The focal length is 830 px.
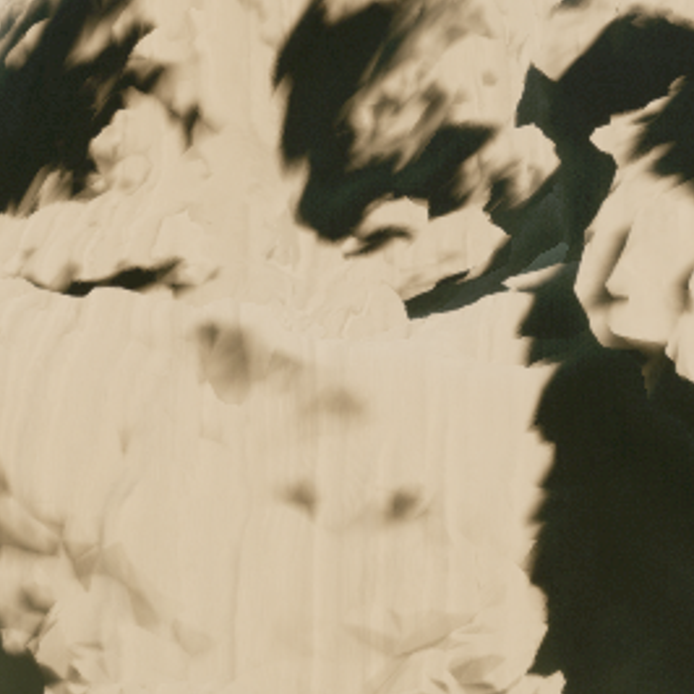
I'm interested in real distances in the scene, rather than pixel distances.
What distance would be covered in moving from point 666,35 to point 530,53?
27.0ft

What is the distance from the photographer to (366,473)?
23.6 meters

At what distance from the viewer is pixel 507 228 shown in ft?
141

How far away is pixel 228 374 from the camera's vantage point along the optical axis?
23673mm

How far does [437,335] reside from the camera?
26432 mm

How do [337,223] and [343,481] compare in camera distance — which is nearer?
[343,481]

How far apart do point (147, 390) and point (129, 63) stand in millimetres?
11271

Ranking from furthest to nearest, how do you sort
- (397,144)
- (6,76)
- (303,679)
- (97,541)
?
1. (397,144)
2. (6,76)
3. (303,679)
4. (97,541)

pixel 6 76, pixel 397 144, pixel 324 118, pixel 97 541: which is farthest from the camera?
pixel 397 144

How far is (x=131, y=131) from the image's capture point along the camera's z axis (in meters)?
26.4

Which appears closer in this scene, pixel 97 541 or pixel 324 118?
pixel 97 541

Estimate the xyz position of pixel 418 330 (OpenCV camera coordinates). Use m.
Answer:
(2.25, -0.76, 30.06)

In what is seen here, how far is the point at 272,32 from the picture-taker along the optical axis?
95.1ft

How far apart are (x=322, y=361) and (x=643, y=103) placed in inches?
928

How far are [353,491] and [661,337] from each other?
904 cm

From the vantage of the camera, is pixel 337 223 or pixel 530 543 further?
pixel 337 223

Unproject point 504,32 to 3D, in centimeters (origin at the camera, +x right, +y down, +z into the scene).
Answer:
(663, -1344, 3588)

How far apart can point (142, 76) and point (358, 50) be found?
868 cm

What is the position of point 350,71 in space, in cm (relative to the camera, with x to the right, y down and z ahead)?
(19, -1051, 3132)

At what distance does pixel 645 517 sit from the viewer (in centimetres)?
2466

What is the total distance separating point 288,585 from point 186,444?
4.36 m

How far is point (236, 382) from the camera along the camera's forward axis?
78.0 feet

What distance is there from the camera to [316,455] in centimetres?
2399
